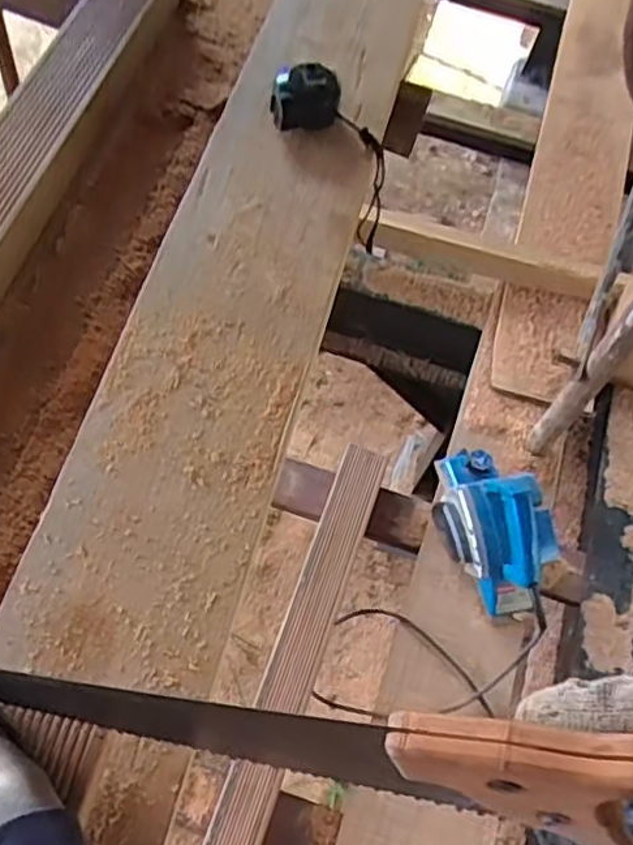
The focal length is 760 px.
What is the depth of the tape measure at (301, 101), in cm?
70.0
